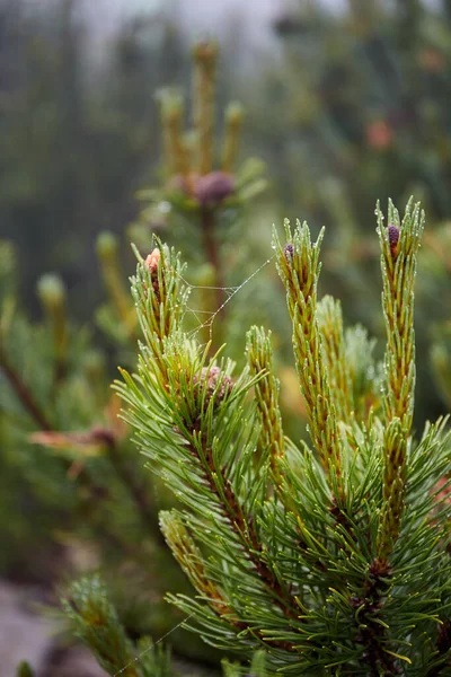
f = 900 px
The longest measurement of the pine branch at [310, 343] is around 11.0 cm.
